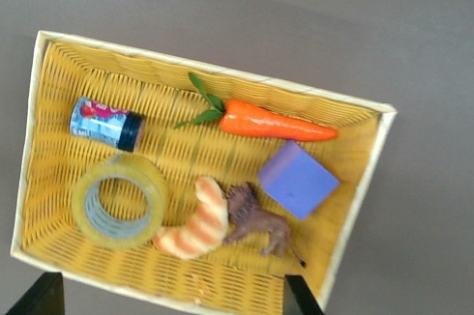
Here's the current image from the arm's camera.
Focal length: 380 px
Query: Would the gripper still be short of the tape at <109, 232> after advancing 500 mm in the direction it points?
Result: no
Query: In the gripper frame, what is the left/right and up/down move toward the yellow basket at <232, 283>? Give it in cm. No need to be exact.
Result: In the gripper's own frame, pointing the fingers straight at the yellow basket at <232, 283> calls for a shift of 5 cm right and 15 cm down.
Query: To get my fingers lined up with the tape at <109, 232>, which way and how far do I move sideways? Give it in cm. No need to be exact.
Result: For the tape at <109, 232>: 10 cm left.
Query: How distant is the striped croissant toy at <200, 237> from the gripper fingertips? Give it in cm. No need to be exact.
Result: Approximately 30 cm.
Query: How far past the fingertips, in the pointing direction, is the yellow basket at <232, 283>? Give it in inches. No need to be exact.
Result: Close to 12 in.
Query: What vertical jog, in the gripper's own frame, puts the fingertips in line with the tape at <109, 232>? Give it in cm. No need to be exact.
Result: In the gripper's frame, the vertical correction needed to align with the tape at <109, 232> is 8 cm down.
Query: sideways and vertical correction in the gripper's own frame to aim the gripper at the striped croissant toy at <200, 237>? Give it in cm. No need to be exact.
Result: The gripper should go 1 cm right and 9 cm down.
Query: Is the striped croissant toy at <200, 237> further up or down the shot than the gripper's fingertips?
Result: The striped croissant toy at <200, 237> is further up in the shot.
